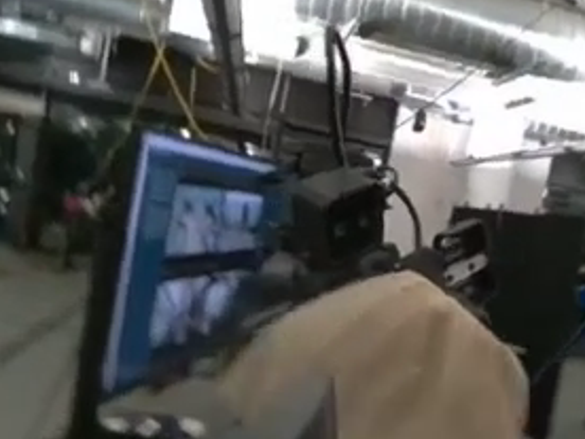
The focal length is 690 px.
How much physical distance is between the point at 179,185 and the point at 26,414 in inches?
133.78

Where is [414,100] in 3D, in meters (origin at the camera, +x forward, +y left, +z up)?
(5.786, -1.039, 0.997)

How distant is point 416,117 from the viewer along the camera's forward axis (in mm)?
5782

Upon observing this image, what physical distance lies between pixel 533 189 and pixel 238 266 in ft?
14.650

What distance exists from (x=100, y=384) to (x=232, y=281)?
454 millimetres

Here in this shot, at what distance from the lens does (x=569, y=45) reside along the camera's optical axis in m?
4.584

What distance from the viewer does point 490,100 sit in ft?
18.287

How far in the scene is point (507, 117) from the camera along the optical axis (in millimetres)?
5518

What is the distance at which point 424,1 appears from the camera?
179.68 inches

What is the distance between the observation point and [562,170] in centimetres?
537.4

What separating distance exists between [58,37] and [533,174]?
13.356 feet

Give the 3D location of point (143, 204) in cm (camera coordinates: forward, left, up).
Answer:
(108.3, 21.9, 2.0)

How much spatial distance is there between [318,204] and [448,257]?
9.3 cm

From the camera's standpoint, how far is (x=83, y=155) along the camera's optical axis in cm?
630.9

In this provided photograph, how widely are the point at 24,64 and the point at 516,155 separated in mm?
4105

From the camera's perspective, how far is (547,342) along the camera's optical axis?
185.09 inches

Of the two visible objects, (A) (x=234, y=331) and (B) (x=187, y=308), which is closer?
(B) (x=187, y=308)

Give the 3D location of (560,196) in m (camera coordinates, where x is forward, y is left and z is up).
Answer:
(5.376, -2.187, 0.200)

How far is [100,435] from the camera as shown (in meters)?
1.153
